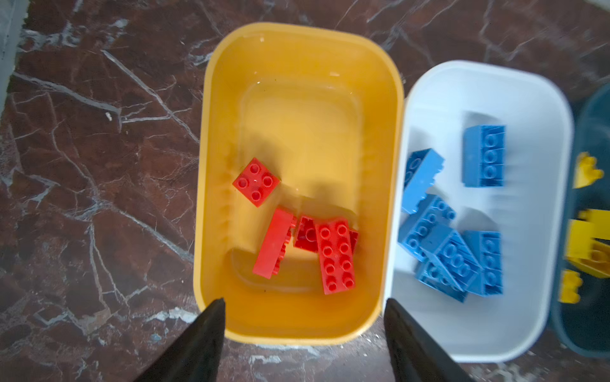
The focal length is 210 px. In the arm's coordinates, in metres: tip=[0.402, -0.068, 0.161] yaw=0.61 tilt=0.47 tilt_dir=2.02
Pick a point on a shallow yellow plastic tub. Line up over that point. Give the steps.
Shallow yellow plastic tub: at (297, 109)
Going straight down, the gripper lands at: (291, 242)
Offset right in the picture: about 0.007 m
Offset up in the picture: about 0.133 m
Picture right, in the arm's axes = (cos(yaw), sin(yaw)) = (cos(0.61), sin(0.61)) = (0.820, 0.573)
Picture up, in the arm's axes = (-sin(yaw), cos(yaw)) = (-0.573, 0.820)
Move = offset right * picture right + offset up * picture up = 0.007 * (0.820, 0.573) + 0.133 * (-0.573, 0.820) = (-0.070, 0.113) m
Goal = tip + move = (0.402, -0.068) + (-0.070, 0.113) = (0.332, 0.045) m
Distance to move = sqrt((-0.070)^2 + 0.113^2) = 0.133 m
Lined up to begin with (within 0.02 m)? 0.133 >= 0.02, so no
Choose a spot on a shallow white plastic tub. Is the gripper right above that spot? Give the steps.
Shallow white plastic tub: at (445, 99)
Going straight down, the gripper lands at: (291, 242)
Offset right in the picture: about 0.163 m
Offset up in the picture: about 0.139 m
Picture right, in the arm's axes = (cos(yaw), sin(yaw)) = (cos(0.61), sin(0.61)) = (0.820, 0.573)
Picture up, in the arm's axes = (-sin(yaw), cos(yaw)) = (-0.573, 0.820)
Move = offset right * picture right + offset up * picture up = 0.163 * (0.820, 0.573) + 0.139 * (-0.573, 0.820) = (0.054, 0.207) m
Goal = tip + move = (0.402, -0.068) + (0.054, 0.207) = (0.456, 0.139) m
Distance to move = sqrt(0.054^2 + 0.207^2) = 0.214 m
Lined up (within 0.02 m)? 0.214 >= 0.02, so no
